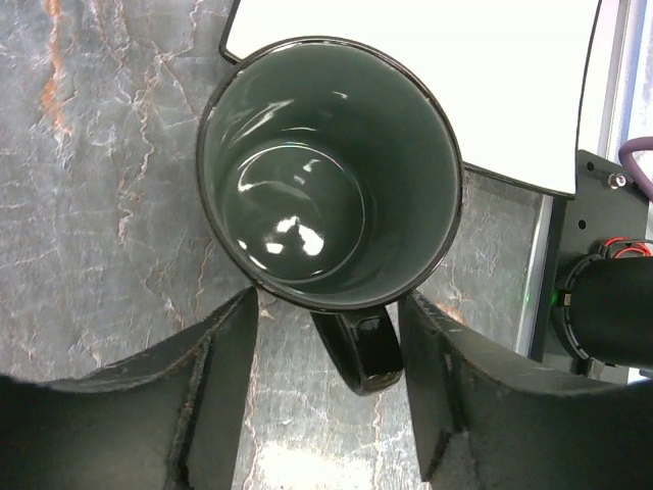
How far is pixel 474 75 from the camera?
0.234 m

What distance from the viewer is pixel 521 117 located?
24.0 cm

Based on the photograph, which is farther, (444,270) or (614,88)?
(614,88)

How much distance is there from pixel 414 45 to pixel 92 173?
0.596ft

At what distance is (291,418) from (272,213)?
0.104 m

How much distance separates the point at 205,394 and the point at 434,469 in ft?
0.193

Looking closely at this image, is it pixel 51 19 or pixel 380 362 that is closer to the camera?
pixel 380 362

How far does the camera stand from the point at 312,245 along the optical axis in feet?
0.607

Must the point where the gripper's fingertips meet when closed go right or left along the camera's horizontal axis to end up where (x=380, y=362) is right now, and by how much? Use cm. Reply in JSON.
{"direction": "right", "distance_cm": 1.8}

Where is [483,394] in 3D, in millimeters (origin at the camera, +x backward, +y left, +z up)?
(-67, -26, -25)

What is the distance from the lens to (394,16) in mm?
222

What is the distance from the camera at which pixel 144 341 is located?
185 mm

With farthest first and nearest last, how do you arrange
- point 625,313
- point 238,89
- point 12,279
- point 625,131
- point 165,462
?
point 625,131
point 625,313
point 12,279
point 238,89
point 165,462

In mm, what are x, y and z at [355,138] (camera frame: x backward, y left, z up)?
(-169, -10, 46)

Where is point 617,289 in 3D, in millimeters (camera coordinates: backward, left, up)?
(-206, -149, -22)

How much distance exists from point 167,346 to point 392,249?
0.330 ft

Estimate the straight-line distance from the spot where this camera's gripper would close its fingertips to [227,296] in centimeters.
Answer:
7.0

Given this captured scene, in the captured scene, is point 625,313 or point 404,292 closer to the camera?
point 404,292

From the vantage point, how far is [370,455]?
8.27 inches

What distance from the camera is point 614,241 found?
256 millimetres

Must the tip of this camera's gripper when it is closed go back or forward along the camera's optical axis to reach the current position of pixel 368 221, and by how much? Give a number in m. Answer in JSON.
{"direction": "forward", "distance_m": 0.039}

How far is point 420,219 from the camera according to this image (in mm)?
155

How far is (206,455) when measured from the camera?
87 millimetres

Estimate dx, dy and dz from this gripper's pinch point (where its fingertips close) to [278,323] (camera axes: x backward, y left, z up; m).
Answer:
(-0.054, 0.026, -0.020)

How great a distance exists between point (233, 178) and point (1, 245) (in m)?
0.107

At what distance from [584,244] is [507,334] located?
7.8 centimetres

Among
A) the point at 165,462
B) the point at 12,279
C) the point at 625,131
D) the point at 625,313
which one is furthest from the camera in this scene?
the point at 625,131
